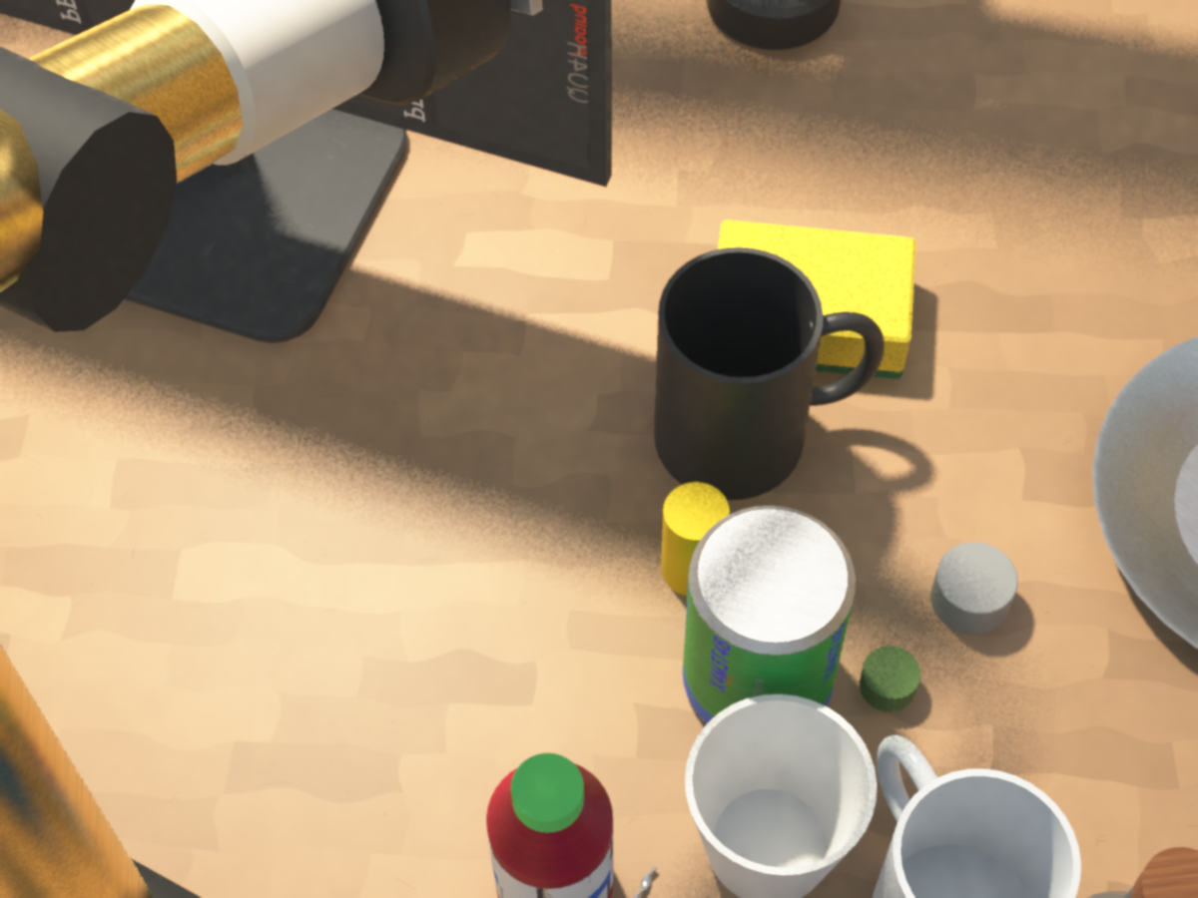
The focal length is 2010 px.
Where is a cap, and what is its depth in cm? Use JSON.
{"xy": [890, 678], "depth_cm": 96.6}
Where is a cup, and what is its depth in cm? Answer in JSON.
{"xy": [779, 794], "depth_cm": 94.9}
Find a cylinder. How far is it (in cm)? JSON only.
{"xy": [687, 529], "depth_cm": 95.9}
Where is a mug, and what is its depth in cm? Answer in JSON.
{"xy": [745, 337], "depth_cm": 104.0}
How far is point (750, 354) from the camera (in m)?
1.05
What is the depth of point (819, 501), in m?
1.03
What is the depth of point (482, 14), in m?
0.65
